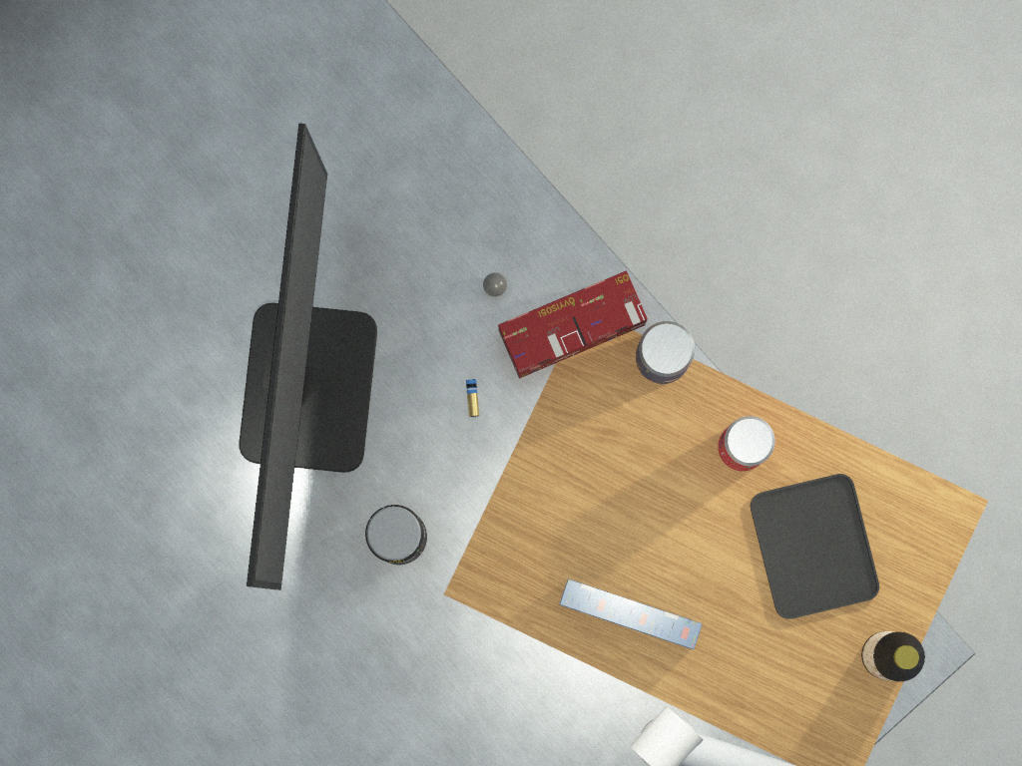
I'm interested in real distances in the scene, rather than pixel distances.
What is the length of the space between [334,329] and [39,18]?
0.60 m

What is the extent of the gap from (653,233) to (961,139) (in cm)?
53.9

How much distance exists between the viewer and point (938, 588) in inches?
134.40

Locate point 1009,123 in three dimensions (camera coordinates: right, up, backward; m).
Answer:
(0.832, 0.434, -4.228)

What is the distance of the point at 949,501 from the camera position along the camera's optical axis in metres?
3.42

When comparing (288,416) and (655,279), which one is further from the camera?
(655,279)

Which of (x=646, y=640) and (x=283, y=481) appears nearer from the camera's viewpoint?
(x=283, y=481)

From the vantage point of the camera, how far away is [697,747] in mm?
3018

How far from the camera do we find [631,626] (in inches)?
132.62

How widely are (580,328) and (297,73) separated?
535mm

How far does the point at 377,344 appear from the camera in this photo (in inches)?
135.84

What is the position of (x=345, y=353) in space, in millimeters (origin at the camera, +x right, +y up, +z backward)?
(-224, 40, -3439)

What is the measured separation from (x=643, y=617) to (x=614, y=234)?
3.323ft

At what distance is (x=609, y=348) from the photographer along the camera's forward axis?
3.45m

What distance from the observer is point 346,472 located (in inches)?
135.04

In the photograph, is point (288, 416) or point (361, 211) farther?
point (361, 211)

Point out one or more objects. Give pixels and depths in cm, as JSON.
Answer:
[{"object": "jar", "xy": [396, 535], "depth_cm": 327.5}, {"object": "box", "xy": [572, 324], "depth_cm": 337.5}]

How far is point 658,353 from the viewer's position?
10.941ft
